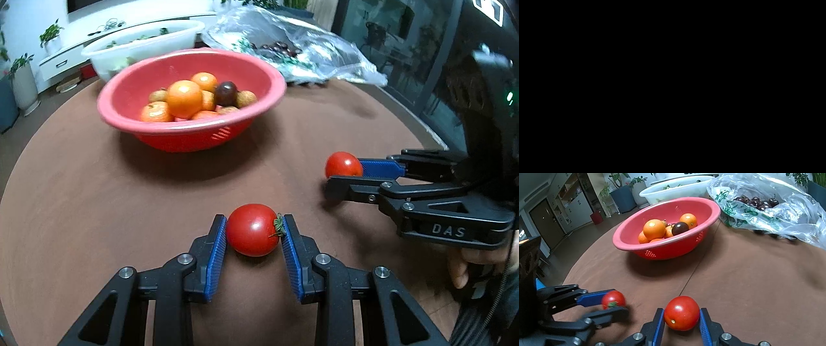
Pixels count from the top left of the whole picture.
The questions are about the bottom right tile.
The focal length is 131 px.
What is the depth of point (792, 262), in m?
0.15
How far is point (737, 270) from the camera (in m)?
0.17
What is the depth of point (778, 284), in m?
0.14
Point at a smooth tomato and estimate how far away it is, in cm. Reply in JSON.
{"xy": [681, 316], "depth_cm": 10.5}
